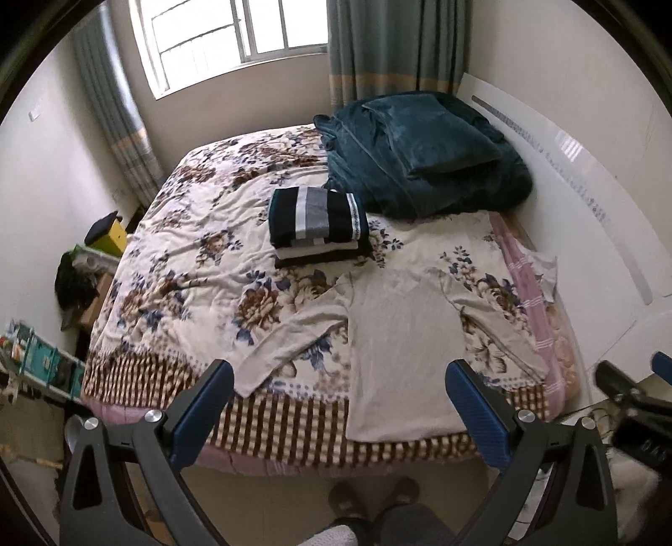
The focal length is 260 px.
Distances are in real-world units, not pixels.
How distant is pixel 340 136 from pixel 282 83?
831 mm

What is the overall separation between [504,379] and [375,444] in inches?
14.51

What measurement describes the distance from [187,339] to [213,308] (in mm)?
128

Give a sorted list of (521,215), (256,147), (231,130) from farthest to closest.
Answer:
(231,130) > (256,147) > (521,215)

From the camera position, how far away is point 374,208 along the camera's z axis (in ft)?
2.952

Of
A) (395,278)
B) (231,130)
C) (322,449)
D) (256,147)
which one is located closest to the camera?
(322,449)

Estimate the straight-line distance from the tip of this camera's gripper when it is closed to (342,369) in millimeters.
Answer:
502

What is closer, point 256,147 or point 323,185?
point 323,185

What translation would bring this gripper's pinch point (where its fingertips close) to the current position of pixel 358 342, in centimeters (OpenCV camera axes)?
(4.5, 11.8, 49.9)

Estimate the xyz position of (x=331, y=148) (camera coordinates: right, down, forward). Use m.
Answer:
(-0.040, -0.630, 1.140)

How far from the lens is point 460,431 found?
18.72 inches

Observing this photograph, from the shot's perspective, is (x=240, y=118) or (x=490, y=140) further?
(x=240, y=118)

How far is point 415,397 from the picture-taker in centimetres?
53.3

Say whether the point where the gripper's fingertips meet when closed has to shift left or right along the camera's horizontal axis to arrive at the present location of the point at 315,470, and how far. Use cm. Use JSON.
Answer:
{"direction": "left", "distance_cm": 5.6}

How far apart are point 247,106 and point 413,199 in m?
1.488

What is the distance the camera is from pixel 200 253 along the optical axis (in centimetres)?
88.3

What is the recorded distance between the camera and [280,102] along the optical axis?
1.503 metres

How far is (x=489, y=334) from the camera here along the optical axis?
61.4 cm

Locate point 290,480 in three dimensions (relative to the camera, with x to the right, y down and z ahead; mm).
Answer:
(-189, 757, 765)

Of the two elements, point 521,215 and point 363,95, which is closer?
point 521,215

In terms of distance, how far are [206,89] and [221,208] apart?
3.857ft

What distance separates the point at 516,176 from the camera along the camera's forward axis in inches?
32.17

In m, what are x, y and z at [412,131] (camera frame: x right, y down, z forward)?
(0.279, -0.570, 0.858)

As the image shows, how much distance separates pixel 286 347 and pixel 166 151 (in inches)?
80.61

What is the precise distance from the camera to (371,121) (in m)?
1.036

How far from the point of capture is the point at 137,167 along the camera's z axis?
148.9 centimetres

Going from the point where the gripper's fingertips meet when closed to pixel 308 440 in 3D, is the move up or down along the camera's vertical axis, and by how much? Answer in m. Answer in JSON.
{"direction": "down", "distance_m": 0.325}
